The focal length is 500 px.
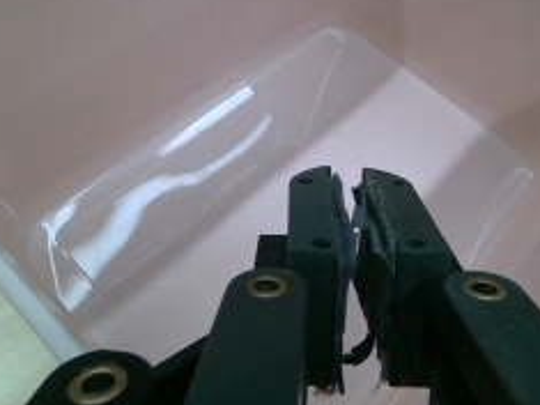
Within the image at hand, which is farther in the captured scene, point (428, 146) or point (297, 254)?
point (428, 146)

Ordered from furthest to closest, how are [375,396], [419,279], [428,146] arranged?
1. [428,146]
2. [375,396]
3. [419,279]

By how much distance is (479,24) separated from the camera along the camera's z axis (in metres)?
0.22

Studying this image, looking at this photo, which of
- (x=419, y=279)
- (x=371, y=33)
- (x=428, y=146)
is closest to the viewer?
(x=419, y=279)

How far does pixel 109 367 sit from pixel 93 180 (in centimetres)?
16.9

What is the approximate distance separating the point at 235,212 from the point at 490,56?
0.461 feet

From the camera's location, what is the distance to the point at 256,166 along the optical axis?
23.2cm

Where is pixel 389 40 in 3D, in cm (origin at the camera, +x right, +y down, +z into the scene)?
(6.6, -8.9, 26.8)

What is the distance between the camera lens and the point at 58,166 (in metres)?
0.22

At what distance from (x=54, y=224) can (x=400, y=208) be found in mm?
161

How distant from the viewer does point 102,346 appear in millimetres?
188

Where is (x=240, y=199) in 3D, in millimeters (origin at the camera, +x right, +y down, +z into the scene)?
(-13, -2, 222)

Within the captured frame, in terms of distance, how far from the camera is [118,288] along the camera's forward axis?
198mm

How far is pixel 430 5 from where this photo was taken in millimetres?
235

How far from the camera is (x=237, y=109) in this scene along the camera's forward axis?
0.25 m

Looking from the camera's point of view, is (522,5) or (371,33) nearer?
(522,5)

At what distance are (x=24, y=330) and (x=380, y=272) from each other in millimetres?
152

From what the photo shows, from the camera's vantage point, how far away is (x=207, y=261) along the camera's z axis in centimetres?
20.7

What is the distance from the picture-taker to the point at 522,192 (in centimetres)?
23.8

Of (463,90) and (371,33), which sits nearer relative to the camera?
(463,90)

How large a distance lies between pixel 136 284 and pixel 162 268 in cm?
1.1

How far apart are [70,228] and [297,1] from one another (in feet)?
0.53

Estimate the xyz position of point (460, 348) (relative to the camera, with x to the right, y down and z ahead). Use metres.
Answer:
(0.025, 0.019, 0.064)
